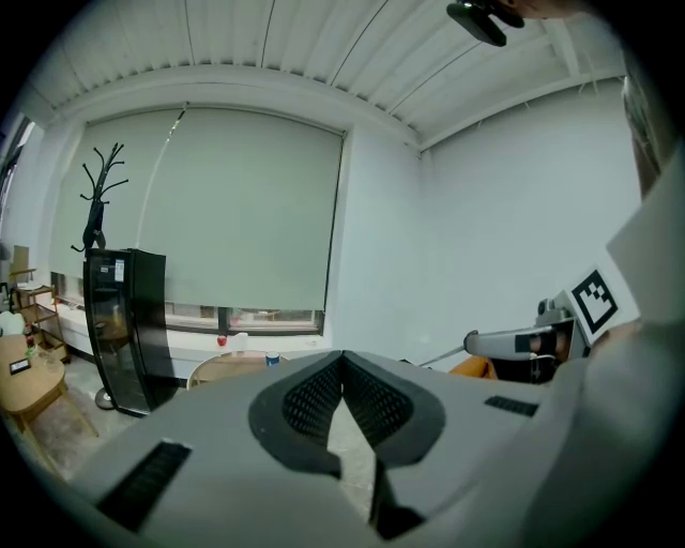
the surface at (430, 275) camera depth:
1.69 metres
range to the surface at (398, 282):
1.63 metres
distance from camera to the surface at (282, 288):
1.34 metres
distant one of the surface at (232, 221), the surface at (459, 183):
The surface at (459, 183)
camera range to the surface at (374, 155):
1.43 metres
the surface at (398, 282) distance from the surface at (374, 155):
1.34 metres
the surface at (414, 284) z-depth:
1.74 metres
